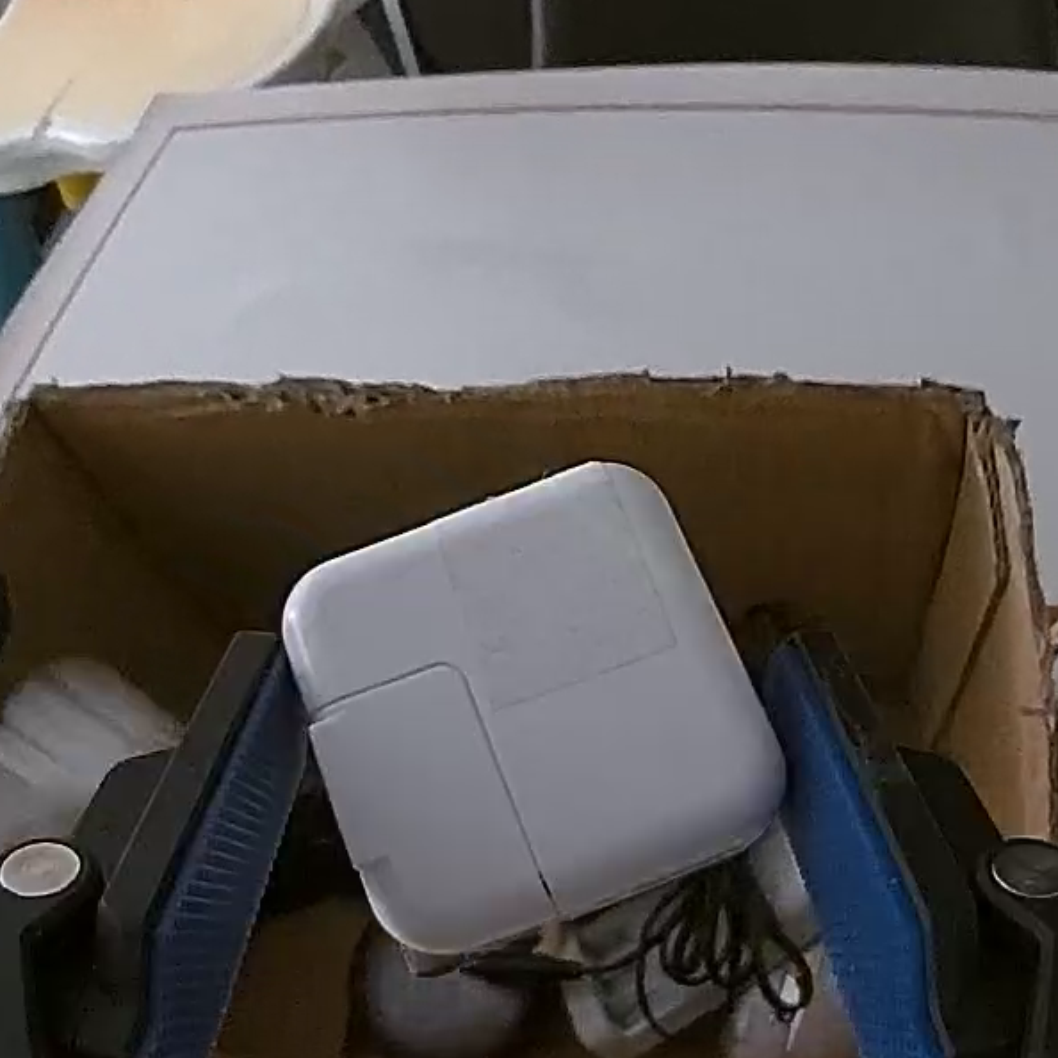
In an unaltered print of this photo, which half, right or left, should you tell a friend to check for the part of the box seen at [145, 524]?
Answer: Left
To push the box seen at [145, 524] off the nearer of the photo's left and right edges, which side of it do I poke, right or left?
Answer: Right
